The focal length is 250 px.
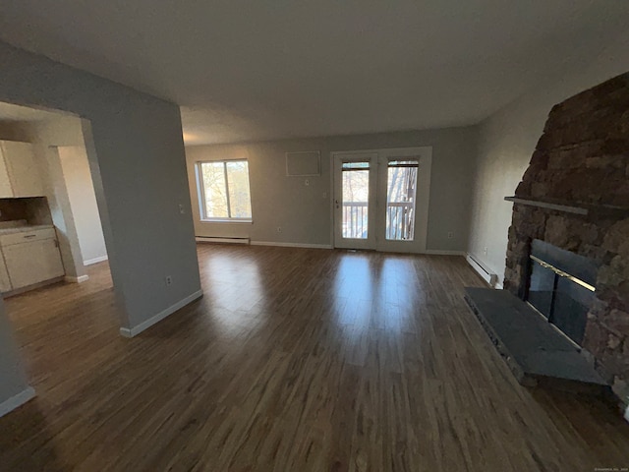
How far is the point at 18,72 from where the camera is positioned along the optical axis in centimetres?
165

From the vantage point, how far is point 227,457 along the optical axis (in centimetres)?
136

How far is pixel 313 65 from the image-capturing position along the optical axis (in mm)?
1948

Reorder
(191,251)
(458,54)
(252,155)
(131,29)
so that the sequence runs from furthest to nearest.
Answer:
1. (252,155)
2. (191,251)
3. (458,54)
4. (131,29)

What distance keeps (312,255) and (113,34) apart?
4.17m

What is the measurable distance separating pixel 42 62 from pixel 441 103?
372 cm

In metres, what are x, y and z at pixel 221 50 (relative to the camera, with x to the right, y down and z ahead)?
(-0.63, -1.27, 1.70)

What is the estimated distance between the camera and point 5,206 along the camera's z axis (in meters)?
3.68

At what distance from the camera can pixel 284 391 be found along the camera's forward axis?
1781mm

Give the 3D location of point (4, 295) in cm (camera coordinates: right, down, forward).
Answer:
(-428, 82, 344)

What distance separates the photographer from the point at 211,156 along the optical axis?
5.96m

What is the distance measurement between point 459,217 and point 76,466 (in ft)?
18.2

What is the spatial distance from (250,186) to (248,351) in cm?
433

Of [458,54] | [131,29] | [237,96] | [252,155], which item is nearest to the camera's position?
[131,29]

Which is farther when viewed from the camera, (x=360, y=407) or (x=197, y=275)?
(x=197, y=275)

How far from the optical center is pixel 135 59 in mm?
1797

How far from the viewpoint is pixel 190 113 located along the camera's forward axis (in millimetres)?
3191

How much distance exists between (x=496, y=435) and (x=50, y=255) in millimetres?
5635

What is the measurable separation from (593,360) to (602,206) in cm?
108

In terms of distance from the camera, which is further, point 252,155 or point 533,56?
point 252,155

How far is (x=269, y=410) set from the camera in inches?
64.3

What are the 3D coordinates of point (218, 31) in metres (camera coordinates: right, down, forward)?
(-0.57, -1.22, 1.49)

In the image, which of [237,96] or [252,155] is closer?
[237,96]
